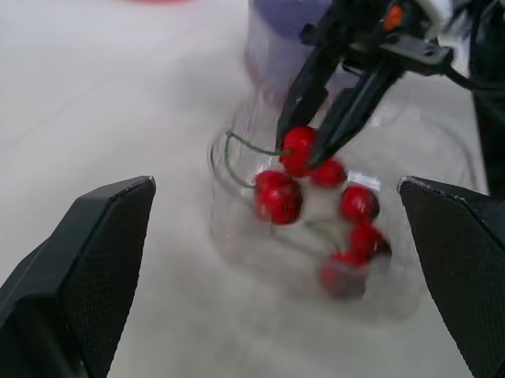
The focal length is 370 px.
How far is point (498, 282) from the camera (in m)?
0.063
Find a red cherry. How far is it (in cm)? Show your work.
Location: (358, 204)
Endpoints: (340, 204), (378, 204)
Size in pixels = 378 − 340 = 38 px
Real size ≈ 2.8 cm
Depth = focal length × real size ÷ size in pixels = 370 × 2.8 ÷ 38 = 27.3 cm
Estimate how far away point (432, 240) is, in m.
0.086
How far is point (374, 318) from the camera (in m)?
0.222
